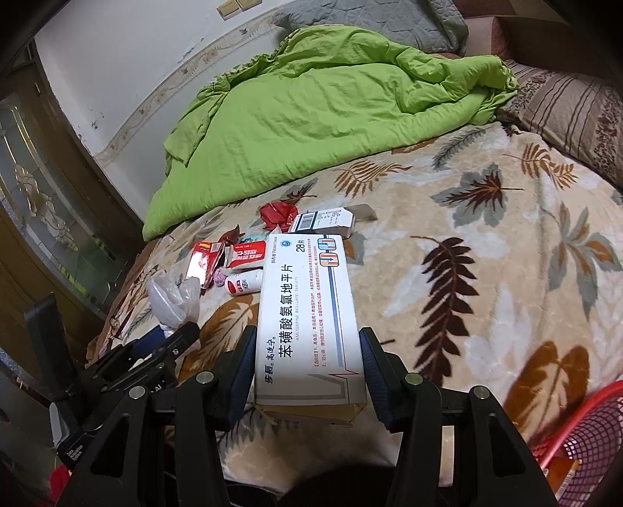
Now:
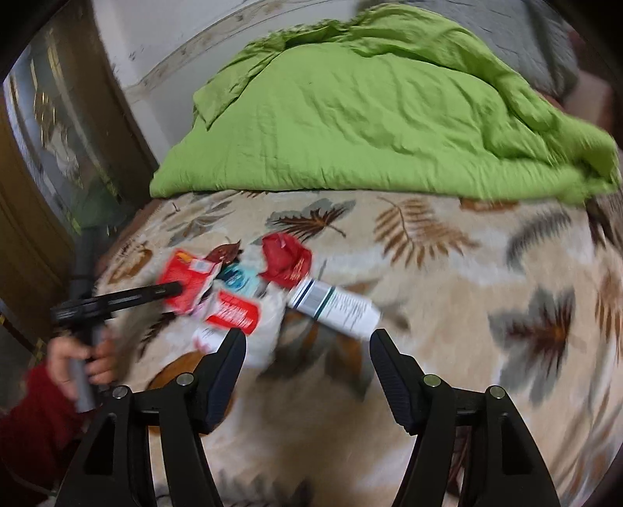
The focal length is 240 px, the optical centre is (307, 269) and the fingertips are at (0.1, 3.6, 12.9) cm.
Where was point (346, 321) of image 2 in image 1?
[331, 223]
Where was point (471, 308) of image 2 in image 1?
[416, 197]
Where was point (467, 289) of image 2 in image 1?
[408, 188]
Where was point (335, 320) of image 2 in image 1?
[324, 224]
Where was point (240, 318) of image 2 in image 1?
[253, 253]
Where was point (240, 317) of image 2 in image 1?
[253, 253]
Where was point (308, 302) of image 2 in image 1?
[303, 224]
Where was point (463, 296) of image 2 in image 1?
[406, 192]
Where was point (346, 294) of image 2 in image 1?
[326, 210]
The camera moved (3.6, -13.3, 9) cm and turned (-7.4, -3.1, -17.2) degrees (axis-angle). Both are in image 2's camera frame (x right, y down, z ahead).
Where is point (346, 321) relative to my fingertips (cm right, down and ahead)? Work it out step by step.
Match in image 1: (331, 223)
Lens distortion: small
Corrected for the turn = (331, 223) rotated by (7.4, 3.1, 17.2) degrees = (363, 201)
Disparity in y = 201 − 321 = -120 px
Pixels from centre = 201 − 269 = -68 px
Depth = (focal length × move down − pixels from centre × move ahead) ÷ disparity = (240 × (-13.3) − (-68) × 9) ÷ (-120) = (-3192 − (-612)) ÷ (-120) = -2580 ÷ (-120) = 21.5 cm
Right of the camera ≈ 3.6 cm
Down from the camera ≈ 4.8 cm
Offset = (right, down, depth) − fingertips = (3.6, 4.8, 21.5) − (0.1, 3.6, 12.9) = (3.5, 1.2, 8.6) cm
Is that point where the fingertips would close? no
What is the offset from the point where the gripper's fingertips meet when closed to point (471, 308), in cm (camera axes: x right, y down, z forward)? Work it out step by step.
Match in image 1: (416, 197)
Lens distortion: too large to triangulate
Depth ≈ 20.4 cm
Right of the camera ≈ 17.1 cm
Down from the camera ≈ 4.0 cm
Offset = (right, down, depth) − fingertips = (17.1, 4.0, 20.4) − (0.1, 3.6, 12.9) = (17.0, 0.4, 7.5) cm
Is that point where the fingertips would close? no
